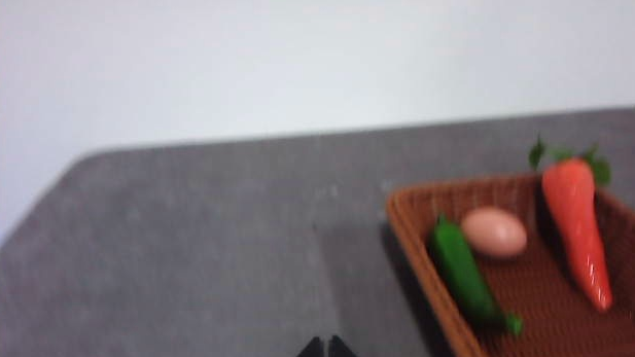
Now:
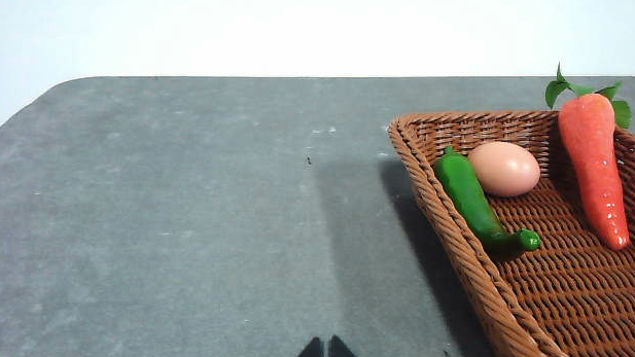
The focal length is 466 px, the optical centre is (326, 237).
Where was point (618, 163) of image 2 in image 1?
[598, 225]
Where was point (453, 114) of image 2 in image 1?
[443, 186]
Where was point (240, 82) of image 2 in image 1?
[246, 145]
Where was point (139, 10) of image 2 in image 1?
[149, 87]
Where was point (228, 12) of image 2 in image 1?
[232, 83]
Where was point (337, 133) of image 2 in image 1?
[339, 193]
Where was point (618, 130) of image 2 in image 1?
[597, 193]
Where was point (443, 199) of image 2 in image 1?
[435, 280]
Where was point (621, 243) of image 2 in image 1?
[604, 305]
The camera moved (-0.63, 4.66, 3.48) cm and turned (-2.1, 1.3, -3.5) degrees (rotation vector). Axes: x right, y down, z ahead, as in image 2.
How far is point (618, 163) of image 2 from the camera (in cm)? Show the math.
Same point in image 1: (598, 225)
Lens distortion: small
With the camera's turn undone = (598, 225) rotated by (2.1, -1.3, 3.5) degrees = (585, 224)
Disparity in y = 224 − 163 = 61 px
Pixels from centre = 224 − 237 = -13 px
Depth = (focal length × move down − pixels from centre × move ahead) / disparity = (466 × 4.66 − (-13) × 3.48) / 61 = (2171.56 − (-45.24)) / 61 = 2216.8 / 61 = 36.3 cm
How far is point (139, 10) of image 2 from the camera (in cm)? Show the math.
Same point in image 1: (149, 87)
Lens distortion: small
With the camera's turn undone = (149, 87) rotated by (2.1, -1.3, 3.5) degrees = (145, 55)
Disparity in y = 55 − 10 = 45 px
Pixels from centre = 55 − 237 = -182 px
Depth = (focal length × move down − pixels from centre × move ahead) / disparity = (466 × 4.66 − (-182) × 3.48) / 45 = (2171.56 − (-633.36)) / 45 = 2804.92 / 45 = 62.3 cm
